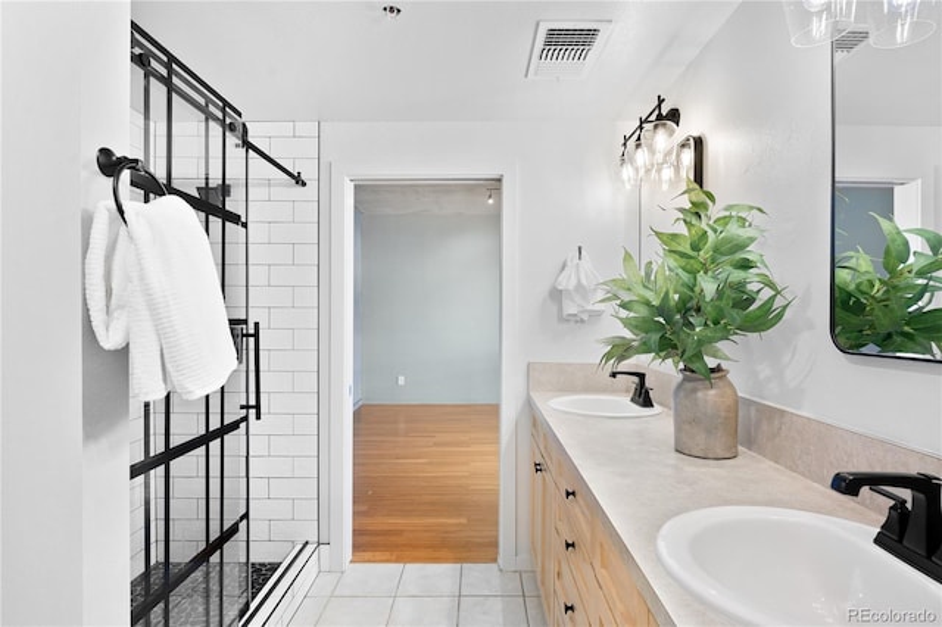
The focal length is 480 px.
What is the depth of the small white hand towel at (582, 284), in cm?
246.1
